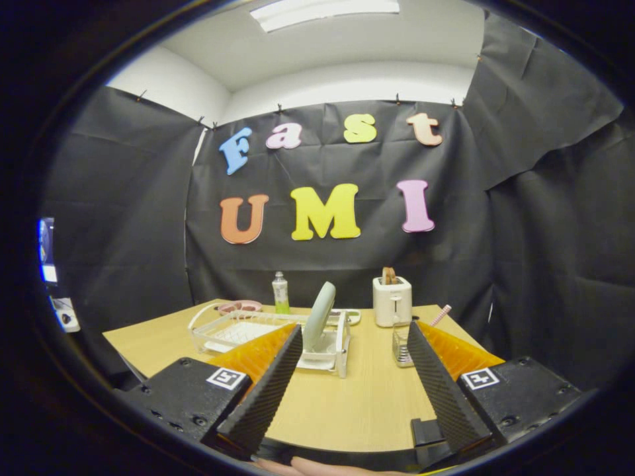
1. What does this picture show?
A gripper with two dark, ridged jaws reaches over a wooden table holding a few kitchen items, with colourful letters on a black backdrop behind it.
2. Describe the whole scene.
A light wooden table stands in a space lined with black sheeting, seen through a round fisheye view. On the table are a white rack, a bottle, a toaster with bread in it and some other small items, with a gripper's jaws in front. Large colourful letters are fixed to the sheeting behind, and a bright light shines on the ceiling.
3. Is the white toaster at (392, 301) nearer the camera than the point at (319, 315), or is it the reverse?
The point at (319, 315)
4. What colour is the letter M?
The letter M is yellow.
